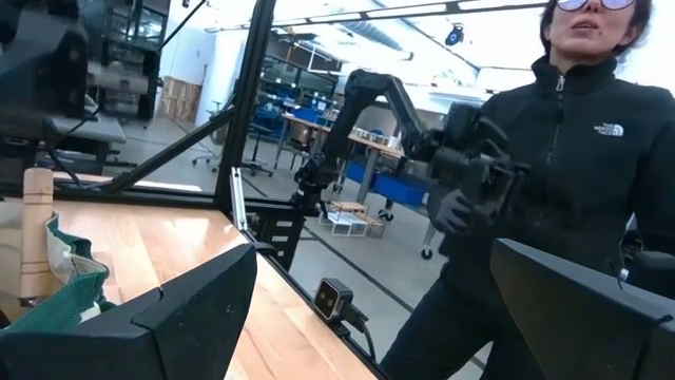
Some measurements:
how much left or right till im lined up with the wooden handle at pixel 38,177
My estimate is 8.5 in left.

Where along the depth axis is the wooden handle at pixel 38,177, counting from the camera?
The depth is 9.1 in.

